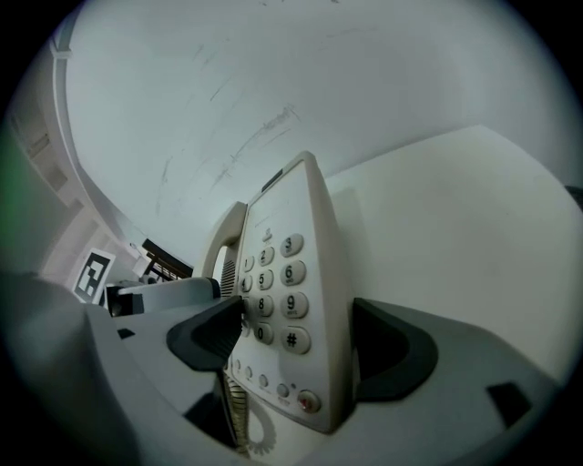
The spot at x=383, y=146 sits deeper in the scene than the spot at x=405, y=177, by 28 mm.
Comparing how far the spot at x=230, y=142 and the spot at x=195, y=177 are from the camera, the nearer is the spot at x=230, y=142.
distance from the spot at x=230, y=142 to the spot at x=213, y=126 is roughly 50 mm
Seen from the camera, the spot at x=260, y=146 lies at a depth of 236 mm.
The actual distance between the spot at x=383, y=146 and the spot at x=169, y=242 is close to 1265 mm.
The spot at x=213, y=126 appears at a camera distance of 213 mm.
